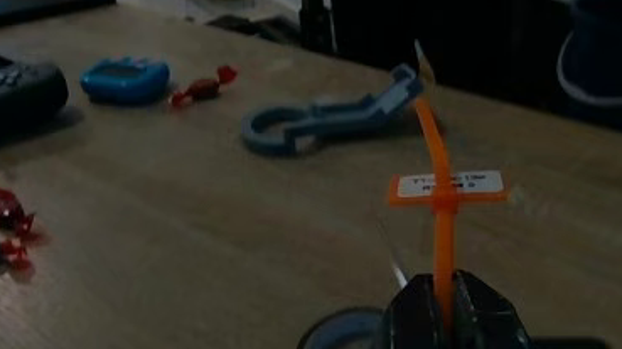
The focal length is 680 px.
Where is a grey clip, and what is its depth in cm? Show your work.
Position in the image: (329, 120)
Edge pixels: (245, 144), (422, 88)
Apparent span = √((422 - 245)² + (144 - 88)²) = 186 px
Real span ≈ 13.9 cm
Distance from the camera = focal length · real span / apparent span = 680 · 13.9 / 186 = 50.8 cm
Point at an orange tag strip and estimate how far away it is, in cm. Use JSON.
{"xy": [444, 230], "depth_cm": 12.5}
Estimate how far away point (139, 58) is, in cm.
68.7
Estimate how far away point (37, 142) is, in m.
0.537
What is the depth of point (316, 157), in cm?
49.8
